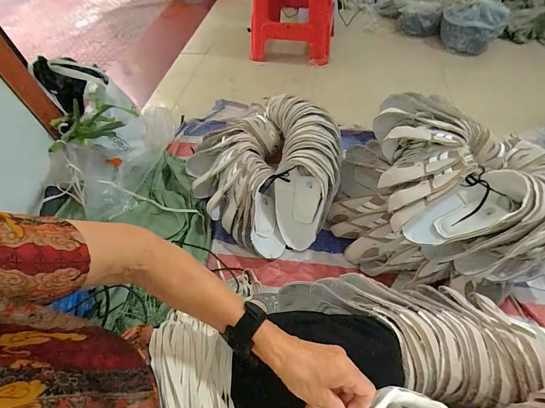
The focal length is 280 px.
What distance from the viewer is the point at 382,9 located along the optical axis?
1527 millimetres

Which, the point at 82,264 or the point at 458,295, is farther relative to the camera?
the point at 458,295

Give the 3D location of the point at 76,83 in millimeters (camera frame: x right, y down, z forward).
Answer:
(-560, -344, 800)

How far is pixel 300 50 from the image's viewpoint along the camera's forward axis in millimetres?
1422

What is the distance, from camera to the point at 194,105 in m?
1.284

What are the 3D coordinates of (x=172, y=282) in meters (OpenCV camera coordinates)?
(-0.109, 0.086, 0.305)

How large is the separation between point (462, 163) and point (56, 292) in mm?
721

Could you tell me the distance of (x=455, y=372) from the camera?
16.54 inches

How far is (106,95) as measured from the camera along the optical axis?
841 millimetres

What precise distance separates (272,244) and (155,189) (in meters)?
0.418

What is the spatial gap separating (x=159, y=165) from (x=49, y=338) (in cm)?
78.6

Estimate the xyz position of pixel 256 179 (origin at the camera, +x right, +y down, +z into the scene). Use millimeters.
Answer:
(-44, -68, 775)

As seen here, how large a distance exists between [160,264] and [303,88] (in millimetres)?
1210

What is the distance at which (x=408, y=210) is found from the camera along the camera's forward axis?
572mm

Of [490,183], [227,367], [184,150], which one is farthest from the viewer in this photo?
[184,150]

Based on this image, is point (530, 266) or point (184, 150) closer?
point (530, 266)

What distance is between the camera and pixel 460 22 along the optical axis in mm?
1289

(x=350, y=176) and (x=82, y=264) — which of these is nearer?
(x=82, y=264)

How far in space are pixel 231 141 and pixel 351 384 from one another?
0.727 meters

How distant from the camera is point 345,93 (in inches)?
53.38

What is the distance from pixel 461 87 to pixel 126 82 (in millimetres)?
1789

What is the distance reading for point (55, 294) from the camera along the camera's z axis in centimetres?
22.9

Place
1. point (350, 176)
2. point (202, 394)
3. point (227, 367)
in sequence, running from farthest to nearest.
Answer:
1. point (350, 176)
2. point (227, 367)
3. point (202, 394)
